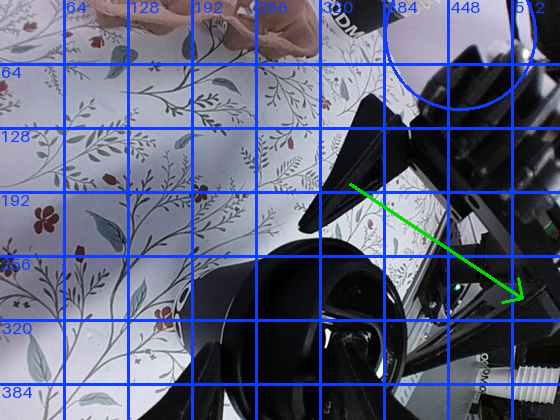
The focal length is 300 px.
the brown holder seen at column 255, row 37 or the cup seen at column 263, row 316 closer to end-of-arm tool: the cup
